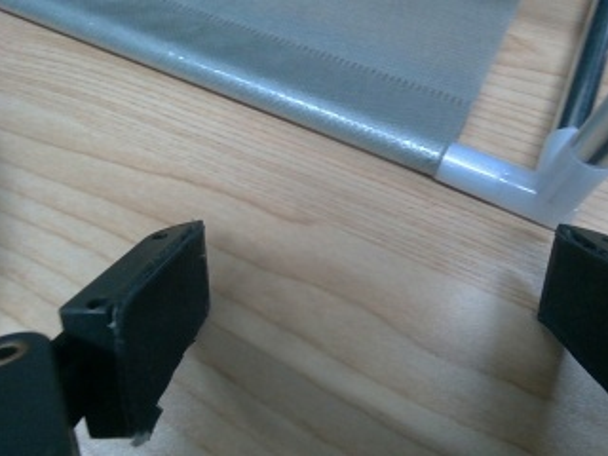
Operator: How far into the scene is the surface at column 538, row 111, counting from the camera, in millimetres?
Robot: 125 millimetres
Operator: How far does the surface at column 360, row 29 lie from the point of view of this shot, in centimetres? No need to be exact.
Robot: 14 centimetres
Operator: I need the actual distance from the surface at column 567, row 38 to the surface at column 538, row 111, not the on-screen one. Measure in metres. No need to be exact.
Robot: 0.04 metres
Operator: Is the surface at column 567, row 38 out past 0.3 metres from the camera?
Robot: no
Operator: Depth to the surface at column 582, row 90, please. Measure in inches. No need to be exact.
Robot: 5 inches
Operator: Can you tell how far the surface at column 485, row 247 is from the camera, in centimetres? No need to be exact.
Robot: 11 centimetres
